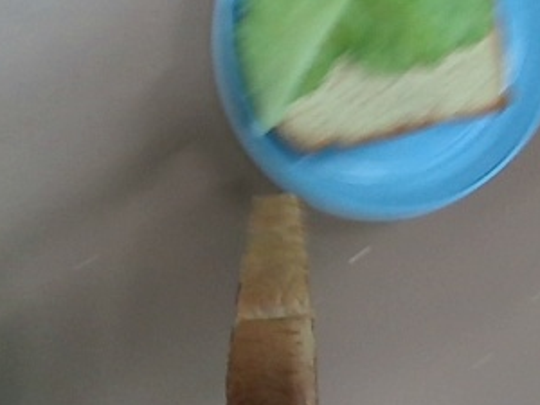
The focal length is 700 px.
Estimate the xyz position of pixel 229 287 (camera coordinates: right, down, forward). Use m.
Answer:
(-0.023, 0.049, 0.403)

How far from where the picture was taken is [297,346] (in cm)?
14.4

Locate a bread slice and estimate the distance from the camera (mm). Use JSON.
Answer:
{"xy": [270, 360], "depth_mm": 140}

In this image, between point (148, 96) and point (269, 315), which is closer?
point (269, 315)

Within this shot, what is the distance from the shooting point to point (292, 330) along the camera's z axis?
14.8cm

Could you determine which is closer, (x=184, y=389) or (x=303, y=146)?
(x=303, y=146)

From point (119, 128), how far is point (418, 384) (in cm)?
25.3

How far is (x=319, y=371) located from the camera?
1.425 ft

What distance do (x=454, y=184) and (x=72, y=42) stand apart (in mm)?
219

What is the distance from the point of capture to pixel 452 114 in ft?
1.262

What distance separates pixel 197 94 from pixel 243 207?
0.068 metres

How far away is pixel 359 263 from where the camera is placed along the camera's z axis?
0.419 meters

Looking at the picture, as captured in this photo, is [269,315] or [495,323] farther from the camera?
[495,323]

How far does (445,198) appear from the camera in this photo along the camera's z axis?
0.392m

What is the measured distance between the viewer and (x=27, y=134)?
1.159 feet

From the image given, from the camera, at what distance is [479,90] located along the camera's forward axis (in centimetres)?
38.0

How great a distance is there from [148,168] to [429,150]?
0.516ft

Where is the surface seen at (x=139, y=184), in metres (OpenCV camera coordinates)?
(-0.068, -0.009, 0.374)
